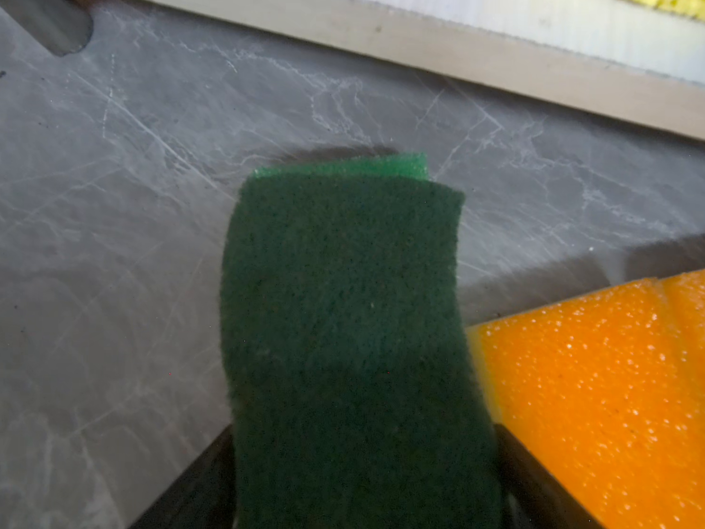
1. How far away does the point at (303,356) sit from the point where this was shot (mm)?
around 83 millimetres
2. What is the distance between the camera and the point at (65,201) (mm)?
around 141 millimetres
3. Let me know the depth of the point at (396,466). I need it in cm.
around 7.7 centimetres
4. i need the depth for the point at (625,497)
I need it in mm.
around 99 millimetres
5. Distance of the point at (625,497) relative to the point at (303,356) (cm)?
around 11.3 centimetres
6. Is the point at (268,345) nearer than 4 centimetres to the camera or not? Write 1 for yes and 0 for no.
0
